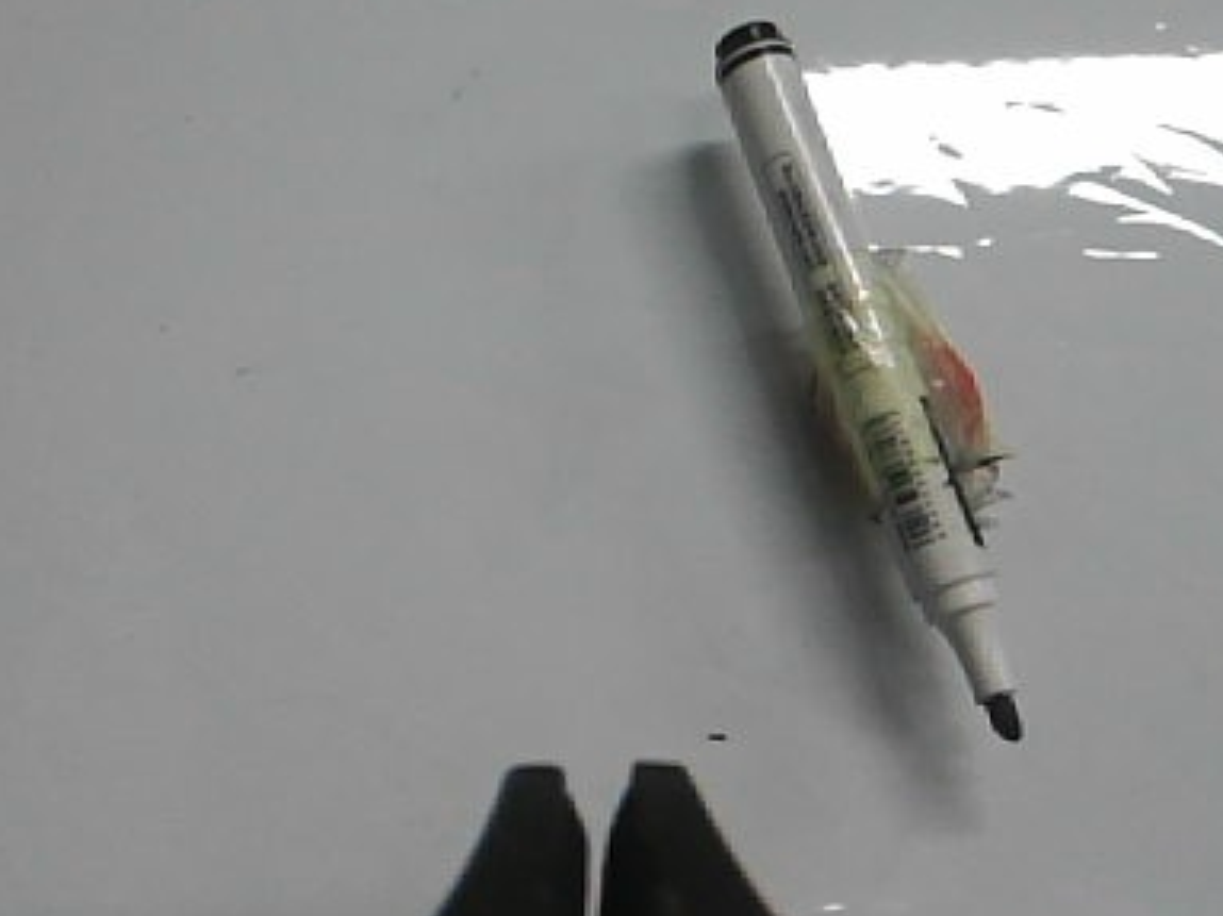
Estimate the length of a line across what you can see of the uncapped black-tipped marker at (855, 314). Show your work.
Actual size ≈ 13.2 cm
Opposite edges: (755, 22), (998, 732)
Size in the image = √((998 − 755)² + (732 − 22)²) = 750 px
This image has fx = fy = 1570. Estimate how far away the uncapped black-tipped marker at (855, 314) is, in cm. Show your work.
Depth = focal length × actual size ÷ size in the image = 1570 × 13.2 ÷ 750 = 27.6 cm
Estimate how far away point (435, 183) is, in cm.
30.8
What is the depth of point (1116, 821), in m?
0.267
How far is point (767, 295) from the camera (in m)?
0.300
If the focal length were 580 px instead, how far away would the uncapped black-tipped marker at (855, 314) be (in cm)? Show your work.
Depth = focal length × actual size ÷ size in the image = 580 × 13.2 ÷ 750 = 10.2 cm
